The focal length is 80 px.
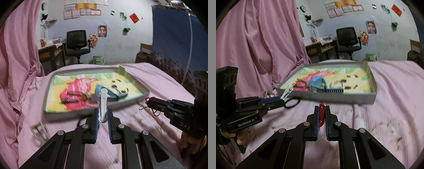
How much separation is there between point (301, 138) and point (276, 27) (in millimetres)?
1043

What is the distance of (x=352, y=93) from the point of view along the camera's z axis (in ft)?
0.560

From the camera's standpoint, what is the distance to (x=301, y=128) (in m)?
0.071

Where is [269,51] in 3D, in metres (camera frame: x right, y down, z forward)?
(-0.401, -0.285, 0.491)

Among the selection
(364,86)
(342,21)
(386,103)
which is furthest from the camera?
(342,21)

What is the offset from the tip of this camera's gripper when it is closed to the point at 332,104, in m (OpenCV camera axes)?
(0.030, 0.008, 0.072)

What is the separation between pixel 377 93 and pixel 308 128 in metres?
0.216

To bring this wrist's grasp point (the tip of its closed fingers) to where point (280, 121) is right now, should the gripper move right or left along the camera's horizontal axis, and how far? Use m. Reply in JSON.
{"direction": "left", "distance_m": 0.100}

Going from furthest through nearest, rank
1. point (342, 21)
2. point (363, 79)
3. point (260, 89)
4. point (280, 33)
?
point (342, 21) → point (280, 33) → point (260, 89) → point (363, 79)

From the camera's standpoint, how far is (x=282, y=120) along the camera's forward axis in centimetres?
17.2

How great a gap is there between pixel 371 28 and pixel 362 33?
0.305 metres

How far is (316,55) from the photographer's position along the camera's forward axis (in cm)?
102.0

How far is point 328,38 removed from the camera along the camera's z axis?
148.8 cm

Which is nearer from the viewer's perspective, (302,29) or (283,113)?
(283,113)

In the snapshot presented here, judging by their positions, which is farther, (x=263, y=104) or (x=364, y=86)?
(x=364, y=86)

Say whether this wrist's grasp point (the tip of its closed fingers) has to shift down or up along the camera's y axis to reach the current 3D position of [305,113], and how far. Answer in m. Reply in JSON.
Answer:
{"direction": "down", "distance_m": 0.028}

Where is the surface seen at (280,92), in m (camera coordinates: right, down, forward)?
(-0.150, 0.018, 0.274)

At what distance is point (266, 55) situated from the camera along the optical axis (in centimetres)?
48.8

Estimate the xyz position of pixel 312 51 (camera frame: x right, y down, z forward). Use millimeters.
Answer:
(-105, -492, 1002)

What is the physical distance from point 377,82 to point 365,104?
0.421 ft

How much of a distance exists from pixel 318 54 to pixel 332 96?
934mm

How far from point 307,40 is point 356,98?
5.105ft

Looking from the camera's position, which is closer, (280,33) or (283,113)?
(283,113)

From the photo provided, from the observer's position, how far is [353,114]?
159 mm

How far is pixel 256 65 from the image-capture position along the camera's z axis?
43.9 centimetres

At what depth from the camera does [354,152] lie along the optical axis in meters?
0.040

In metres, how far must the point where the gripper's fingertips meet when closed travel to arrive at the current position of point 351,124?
0.073
